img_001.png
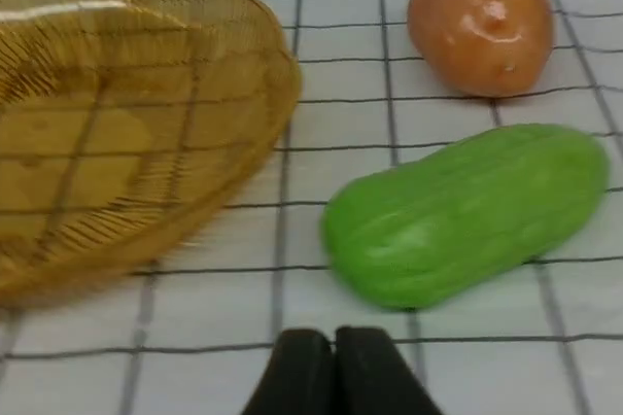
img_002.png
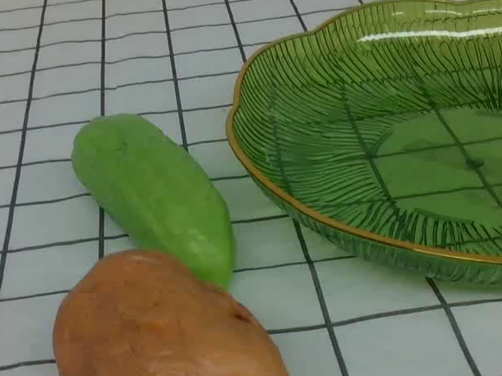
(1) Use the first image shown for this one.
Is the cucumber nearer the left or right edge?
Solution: Right
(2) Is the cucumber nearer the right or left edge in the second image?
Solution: Left
